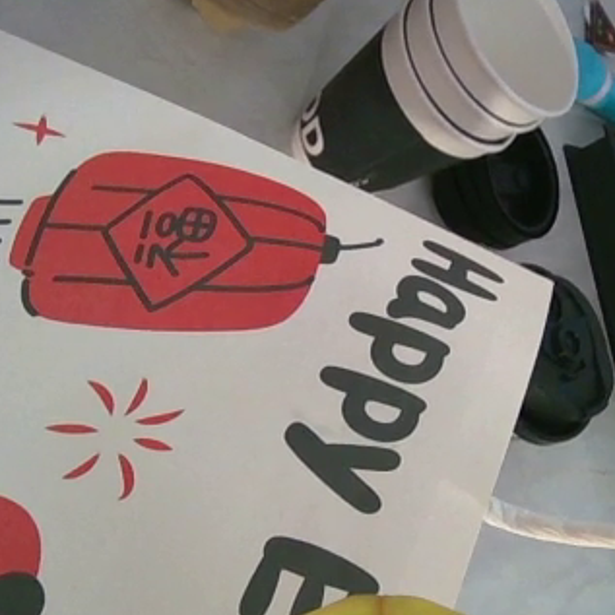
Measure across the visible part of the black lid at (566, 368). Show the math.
Real span ≈ 7.7 cm
Opposite edges: (561, 441), (572, 286)
Apparent span = √((572 - 561)² + (441 - 286)²) = 155 px
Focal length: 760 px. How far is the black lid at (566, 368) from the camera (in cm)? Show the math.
Depth = focal length × real span / apparent span = 760 × 7.7 / 155 = 37.8 cm
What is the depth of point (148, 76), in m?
0.388
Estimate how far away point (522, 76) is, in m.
0.360
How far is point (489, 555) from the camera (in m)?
0.470
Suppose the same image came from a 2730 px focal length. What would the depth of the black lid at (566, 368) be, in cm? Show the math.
Depth = focal length × real span / apparent span = 2730 × 7.7 / 155 = 135.6 cm
